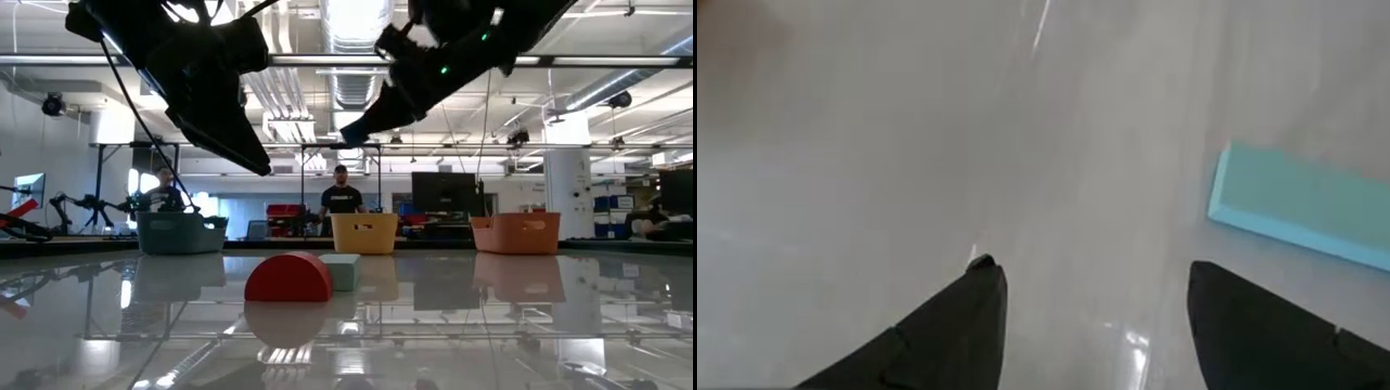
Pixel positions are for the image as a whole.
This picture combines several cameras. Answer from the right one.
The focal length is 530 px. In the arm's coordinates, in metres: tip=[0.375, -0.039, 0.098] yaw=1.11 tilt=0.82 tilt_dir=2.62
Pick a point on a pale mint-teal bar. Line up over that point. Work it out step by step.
Pale mint-teal bar: pixel (1337, 212)
Where the gripper would land: (1066, 357)
Offset right in the picture ≈ 0.100 m
Offset up in the picture ≈ 0.050 m
Picture right, in the arm's axes = (cos(yaw), sin(yaw)) = (cos(1.11), sin(1.11)) = (0.445, 0.896)
Picture up, in the arm's axes = (-sin(yaw), cos(yaw)) = (-0.896, 0.445)
Move = offset right × picture right + offset up × picture up = 0.100 × (0.445, 0.896) + 0.050 × (-0.896, 0.445) = (0.000, 0.112) m
Goal = tip + move = (0.375, -0.039) + (0.000, 0.112) = (0.375, 0.073) m
Length of the move = √(0.000² + 0.112²) = 0.112 m
Lined up before moving (within 0.02 m)? 0.112 ≥ 0.02, so no
